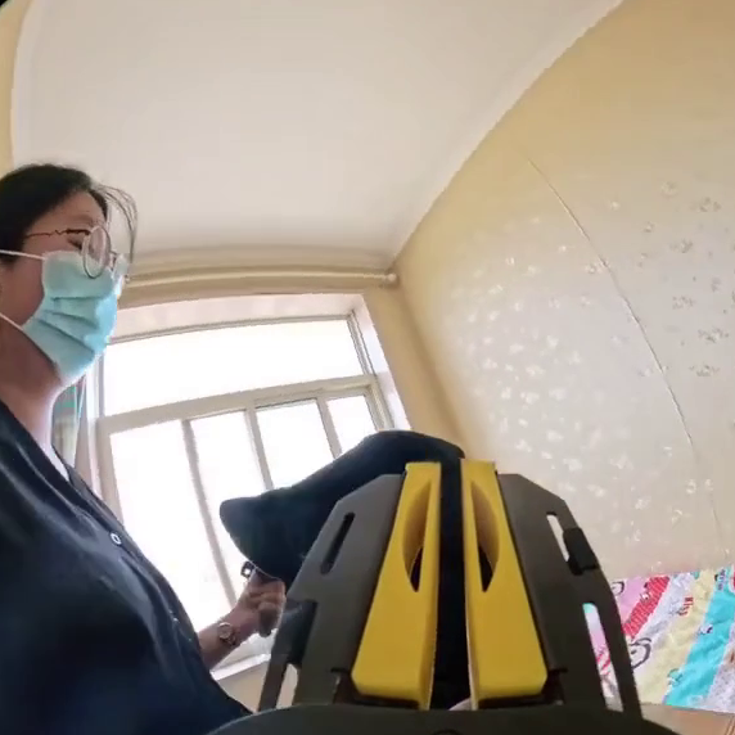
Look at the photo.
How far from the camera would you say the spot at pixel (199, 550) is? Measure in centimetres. 170.3
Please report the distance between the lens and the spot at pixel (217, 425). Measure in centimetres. 218.0
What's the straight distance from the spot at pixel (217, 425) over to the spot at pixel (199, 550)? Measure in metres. 0.763
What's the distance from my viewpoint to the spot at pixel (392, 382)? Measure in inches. 97.5
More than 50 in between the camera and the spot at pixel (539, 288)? yes
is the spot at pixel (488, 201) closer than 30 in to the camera no
